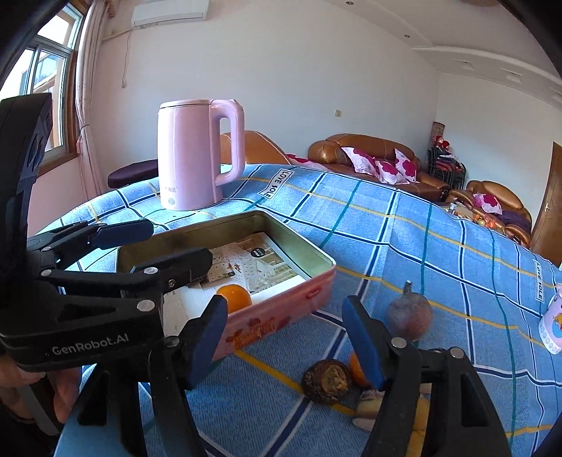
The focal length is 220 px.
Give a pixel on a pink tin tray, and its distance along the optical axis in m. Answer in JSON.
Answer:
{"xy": [281, 312], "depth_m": 0.171}

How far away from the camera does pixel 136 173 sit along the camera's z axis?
137.7 cm

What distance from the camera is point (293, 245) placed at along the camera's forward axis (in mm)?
258

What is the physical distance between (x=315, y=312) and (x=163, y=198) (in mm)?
367

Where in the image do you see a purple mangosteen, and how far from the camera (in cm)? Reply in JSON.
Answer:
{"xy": [409, 316], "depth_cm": 15.8}

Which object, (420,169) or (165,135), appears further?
(420,169)

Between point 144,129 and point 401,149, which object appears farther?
point 401,149

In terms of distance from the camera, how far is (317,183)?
0.42 metres

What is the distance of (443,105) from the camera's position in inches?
106.00

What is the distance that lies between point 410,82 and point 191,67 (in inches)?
131.31

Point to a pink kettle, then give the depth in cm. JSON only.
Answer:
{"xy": [197, 154], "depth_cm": 35.0}

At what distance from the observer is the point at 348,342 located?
17.3cm

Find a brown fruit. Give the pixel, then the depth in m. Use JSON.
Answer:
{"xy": [326, 381], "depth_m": 0.125}

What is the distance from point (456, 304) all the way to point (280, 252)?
0.817ft

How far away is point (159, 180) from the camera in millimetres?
378

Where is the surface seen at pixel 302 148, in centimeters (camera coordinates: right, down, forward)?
(23.0, -113.0, 243.0)

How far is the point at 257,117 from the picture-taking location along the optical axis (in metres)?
2.04

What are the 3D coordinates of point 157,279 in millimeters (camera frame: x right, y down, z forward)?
(-56, 17, 83)

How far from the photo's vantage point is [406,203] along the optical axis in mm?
355

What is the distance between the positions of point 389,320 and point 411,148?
13.082ft

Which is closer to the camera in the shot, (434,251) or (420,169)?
(434,251)
